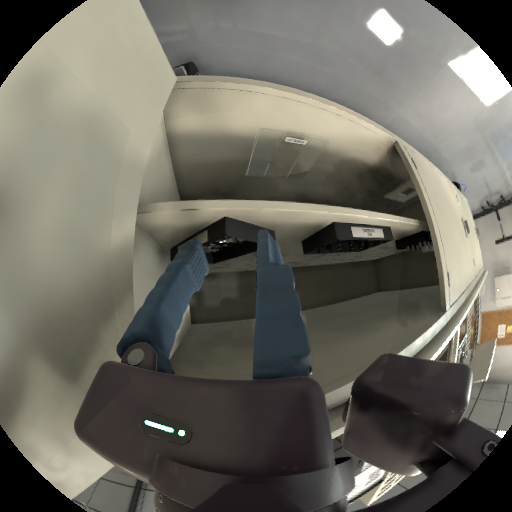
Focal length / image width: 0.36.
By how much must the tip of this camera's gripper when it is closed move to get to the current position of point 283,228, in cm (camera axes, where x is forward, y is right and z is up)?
(14.4, 4.7, 4.0)

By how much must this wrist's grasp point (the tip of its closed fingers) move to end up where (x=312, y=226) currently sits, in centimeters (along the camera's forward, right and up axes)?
(14.6, 10.4, 4.6)

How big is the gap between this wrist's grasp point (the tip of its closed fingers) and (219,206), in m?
0.085

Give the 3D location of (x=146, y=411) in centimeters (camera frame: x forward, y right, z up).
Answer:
(3.7, -3.6, -5.1)

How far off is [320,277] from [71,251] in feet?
3.550

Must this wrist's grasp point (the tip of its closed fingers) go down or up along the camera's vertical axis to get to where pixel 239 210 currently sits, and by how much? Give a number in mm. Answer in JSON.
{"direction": "up", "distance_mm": 51}

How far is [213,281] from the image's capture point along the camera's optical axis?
34.61 inches

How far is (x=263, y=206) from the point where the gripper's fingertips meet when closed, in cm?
8.1

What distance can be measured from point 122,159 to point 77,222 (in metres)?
0.079

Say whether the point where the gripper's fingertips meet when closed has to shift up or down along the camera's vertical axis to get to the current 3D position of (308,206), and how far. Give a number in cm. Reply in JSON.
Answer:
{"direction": "up", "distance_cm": 6.5}

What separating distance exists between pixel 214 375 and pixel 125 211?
0.884 ft

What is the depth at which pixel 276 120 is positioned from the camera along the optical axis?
0.354 meters

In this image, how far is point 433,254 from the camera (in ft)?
2.298

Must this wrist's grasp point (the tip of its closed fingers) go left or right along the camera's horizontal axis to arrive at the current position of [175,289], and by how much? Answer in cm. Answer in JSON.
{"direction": "left", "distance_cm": 6.5}

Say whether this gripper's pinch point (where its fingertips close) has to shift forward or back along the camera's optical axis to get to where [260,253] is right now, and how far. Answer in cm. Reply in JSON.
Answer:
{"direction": "back", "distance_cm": 5.4}

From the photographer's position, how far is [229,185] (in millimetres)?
627

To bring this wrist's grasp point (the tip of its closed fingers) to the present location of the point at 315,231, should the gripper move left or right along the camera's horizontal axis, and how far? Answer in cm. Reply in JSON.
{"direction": "right", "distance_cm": 12.1}

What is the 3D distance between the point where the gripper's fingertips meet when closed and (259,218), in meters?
0.098

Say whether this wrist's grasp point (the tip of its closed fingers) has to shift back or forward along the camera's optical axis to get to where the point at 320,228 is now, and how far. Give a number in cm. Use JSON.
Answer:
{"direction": "forward", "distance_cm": 16.2}

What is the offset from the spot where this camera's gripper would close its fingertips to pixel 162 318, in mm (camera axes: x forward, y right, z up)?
(-89, -64, -51)
